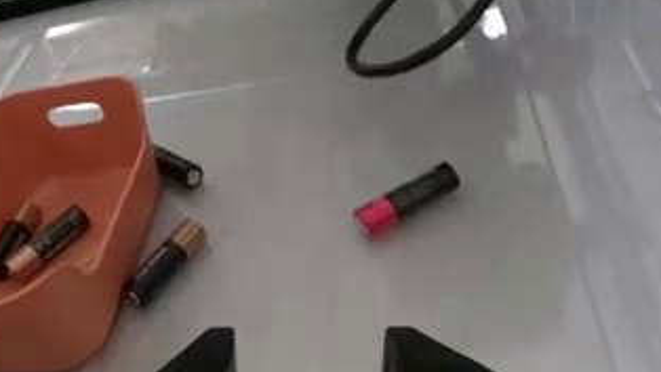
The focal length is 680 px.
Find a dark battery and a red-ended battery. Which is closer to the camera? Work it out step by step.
Dark battery: pixel (53, 240), depth ~ 35.4 cm
Red-ended battery: pixel (422, 190), depth ~ 30.9 cm
Comparison: 30.9 < 35.4
Answer: red-ended battery
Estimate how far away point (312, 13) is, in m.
0.481
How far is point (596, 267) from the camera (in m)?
0.267
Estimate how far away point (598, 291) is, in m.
0.259
